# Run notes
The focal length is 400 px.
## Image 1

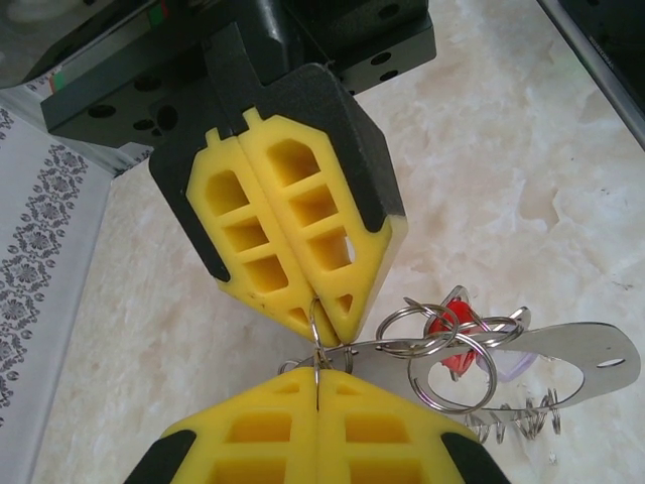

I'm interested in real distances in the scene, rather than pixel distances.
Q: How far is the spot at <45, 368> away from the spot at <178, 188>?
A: Roughly 635 mm in a straight line.
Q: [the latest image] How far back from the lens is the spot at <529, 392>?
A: Roughly 251 mm.
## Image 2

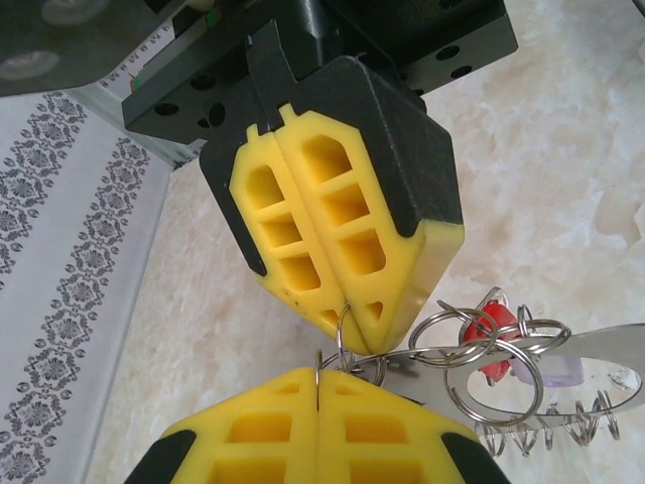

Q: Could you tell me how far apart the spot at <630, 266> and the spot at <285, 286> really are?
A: About 266 mm apart.
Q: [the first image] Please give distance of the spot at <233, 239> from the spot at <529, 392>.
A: Roughly 237 mm in a straight line.
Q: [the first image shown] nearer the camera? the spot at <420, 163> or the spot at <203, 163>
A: The spot at <203, 163> is closer to the camera.
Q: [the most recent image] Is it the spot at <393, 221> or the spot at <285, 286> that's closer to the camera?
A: Looks like the spot at <393, 221>.
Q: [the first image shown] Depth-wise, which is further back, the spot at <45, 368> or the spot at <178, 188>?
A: The spot at <45, 368> is deeper.
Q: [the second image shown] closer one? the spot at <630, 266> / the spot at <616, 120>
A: The spot at <630, 266>, it seems.
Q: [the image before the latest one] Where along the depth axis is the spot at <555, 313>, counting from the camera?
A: I'd say 262 mm.
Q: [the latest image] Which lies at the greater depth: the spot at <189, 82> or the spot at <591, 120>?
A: The spot at <591, 120>, by depth.
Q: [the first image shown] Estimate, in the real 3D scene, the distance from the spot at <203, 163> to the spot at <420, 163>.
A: Looks like 314 mm.
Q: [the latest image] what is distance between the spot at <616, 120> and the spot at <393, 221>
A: It's about 327 mm.
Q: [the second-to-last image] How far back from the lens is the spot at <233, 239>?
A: Approximately 102 mm.
